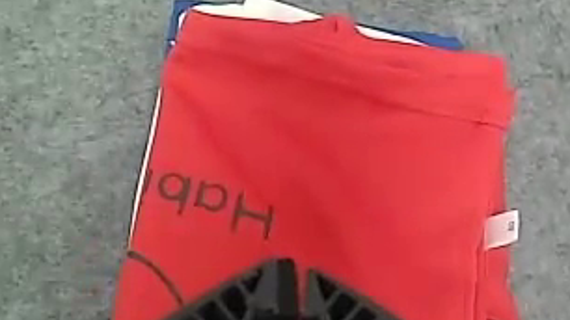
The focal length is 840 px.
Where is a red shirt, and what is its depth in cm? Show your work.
Position in the image: (325, 185)
Endpoints: (140, 169), (504, 199)
Apparent size = √((504 − 140)² + (199 − 169)²) = 365 px
Actual size ≈ 15.2 cm
Depth = focal length × actual size / apparent size = 840 × 15.2 / 365 = 35.0 cm
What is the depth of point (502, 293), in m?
0.342
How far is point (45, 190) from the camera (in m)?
0.361
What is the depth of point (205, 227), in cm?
33.4
